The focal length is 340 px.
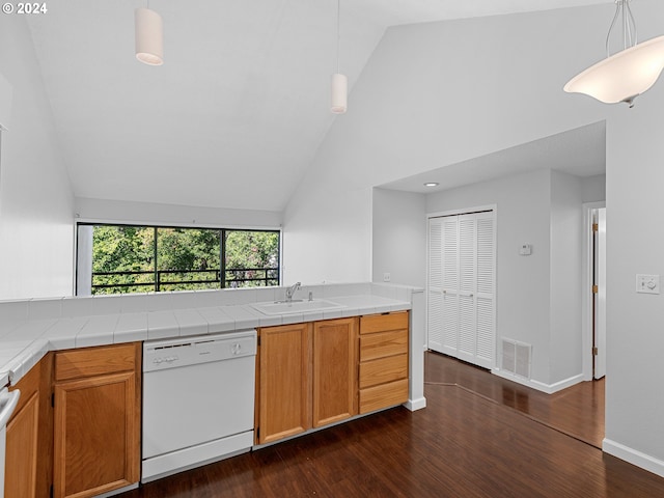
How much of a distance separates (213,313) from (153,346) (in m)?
0.49

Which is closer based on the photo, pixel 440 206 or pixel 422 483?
pixel 422 483

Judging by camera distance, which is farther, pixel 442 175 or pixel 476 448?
pixel 442 175

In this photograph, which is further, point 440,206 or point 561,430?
point 440,206

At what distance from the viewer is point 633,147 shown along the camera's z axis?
2141 millimetres

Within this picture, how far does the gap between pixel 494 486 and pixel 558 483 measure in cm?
38

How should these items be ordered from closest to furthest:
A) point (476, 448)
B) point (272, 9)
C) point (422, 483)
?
point (422, 483)
point (476, 448)
point (272, 9)

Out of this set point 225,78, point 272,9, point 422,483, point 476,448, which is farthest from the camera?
point 225,78

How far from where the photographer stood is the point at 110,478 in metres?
1.81

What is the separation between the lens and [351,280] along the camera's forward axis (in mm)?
4648

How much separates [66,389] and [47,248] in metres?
2.90

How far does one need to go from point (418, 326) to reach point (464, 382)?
126cm

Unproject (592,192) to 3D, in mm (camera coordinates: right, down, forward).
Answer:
(2738, -593, 3611)

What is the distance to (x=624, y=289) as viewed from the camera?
7.19 ft

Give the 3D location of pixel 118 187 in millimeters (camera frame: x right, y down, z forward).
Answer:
(-3231, -935, 5215)

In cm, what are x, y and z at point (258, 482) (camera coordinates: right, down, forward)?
(-42, 134, 197)

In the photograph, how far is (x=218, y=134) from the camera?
464cm

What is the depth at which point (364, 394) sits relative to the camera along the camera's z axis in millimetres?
2639

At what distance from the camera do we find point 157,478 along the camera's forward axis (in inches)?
77.9

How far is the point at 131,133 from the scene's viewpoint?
14.3 feet

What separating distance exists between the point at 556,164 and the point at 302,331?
2.79 metres

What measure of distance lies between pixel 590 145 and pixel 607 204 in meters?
0.68

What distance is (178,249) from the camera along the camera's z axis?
7.05 metres
